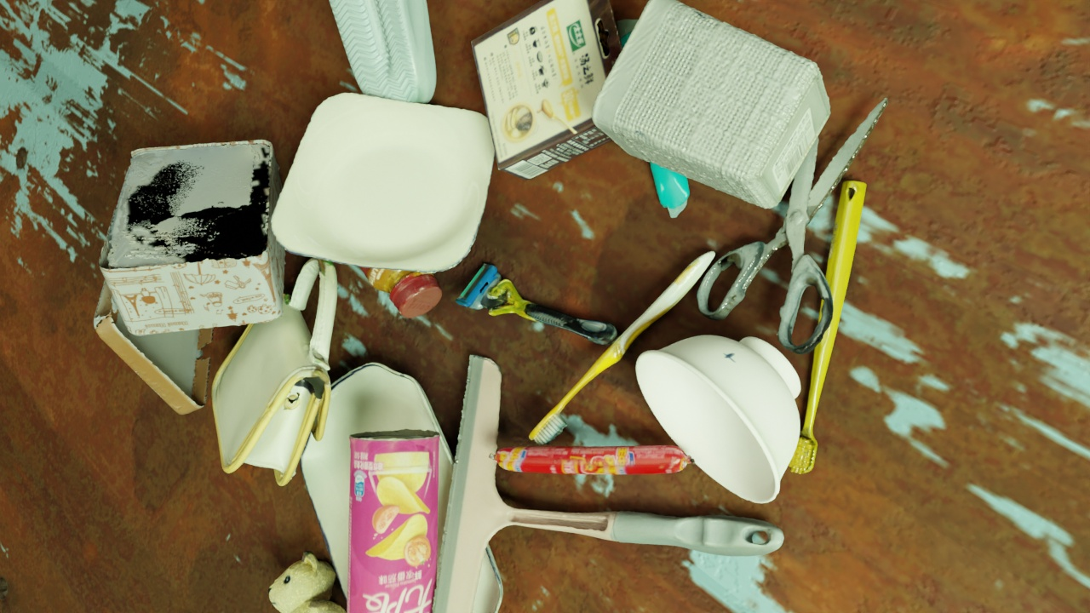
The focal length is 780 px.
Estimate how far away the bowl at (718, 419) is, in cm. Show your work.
Edges: (751, 336), (751, 501)
Actual size parallel to the image plane ≈ 10.5 cm
Apparent size = 501 - 336 = 165 px
Distance = focal length * actual size / apparent size = 780 * 10.5 / 165 = 49.6 cm
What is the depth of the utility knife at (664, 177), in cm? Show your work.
Edges: (630, 19), (679, 214)
Actual size parallel to the image plane ≈ 14.7 cm
Apparent size = sqrt((679 - 630)^2 + (214 - 19)^2) = 201 px
Distance = focal length * actual size / apparent size = 780 * 14.7 / 201 = 57.0 cm
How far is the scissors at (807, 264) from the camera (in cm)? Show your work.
Edges: (886, 98), (785, 348)
Actual size parallel to the image plane ≈ 17.4 cm
Apparent size = sqrt((886 - 785)^2 + (348 - 98)^2) = 270 px
Distance = focal length * actual size / apparent size = 780 * 17.4 / 270 = 50.3 cm
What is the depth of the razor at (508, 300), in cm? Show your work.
Edges: (464, 287), (618, 334)
Actual size parallel to the image plane ≈ 12.5 cm
Apparent size = sqrt((618 - 464)^2 + (334 - 287)^2) = 161 px
Distance = focal length * actual size / apparent size = 780 * 12.5 / 161 = 60.6 cm
